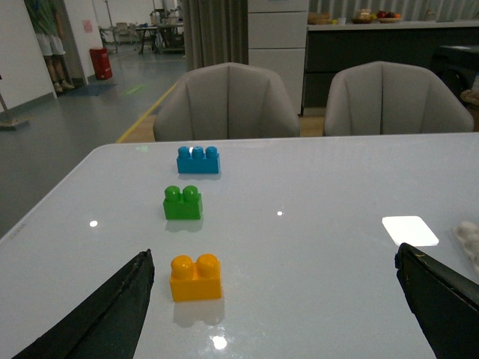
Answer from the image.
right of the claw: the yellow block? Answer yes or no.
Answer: no
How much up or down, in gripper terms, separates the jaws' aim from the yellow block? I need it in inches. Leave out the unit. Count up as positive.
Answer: -8.7
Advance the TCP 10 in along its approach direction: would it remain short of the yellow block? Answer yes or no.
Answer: no
